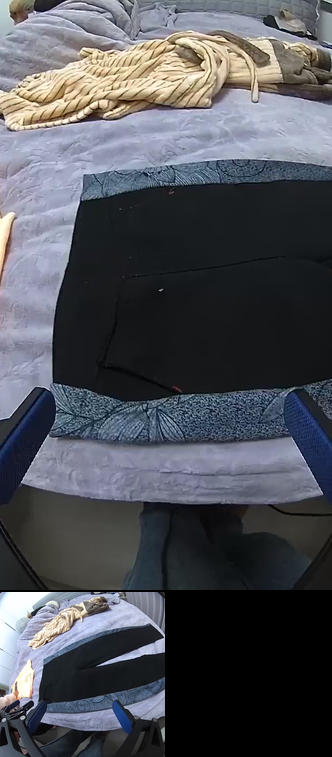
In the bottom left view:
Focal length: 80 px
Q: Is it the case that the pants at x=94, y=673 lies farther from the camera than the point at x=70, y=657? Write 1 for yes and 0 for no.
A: 0
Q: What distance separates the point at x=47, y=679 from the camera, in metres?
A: approximately 0.407 metres
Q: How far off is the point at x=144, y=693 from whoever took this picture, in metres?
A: approximately 0.198 metres
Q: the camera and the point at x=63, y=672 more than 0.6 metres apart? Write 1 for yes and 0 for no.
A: 0
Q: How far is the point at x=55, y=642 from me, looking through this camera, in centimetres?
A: approximately 52.1 centimetres
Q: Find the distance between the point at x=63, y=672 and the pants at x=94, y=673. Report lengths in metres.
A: approximately 0.162 metres
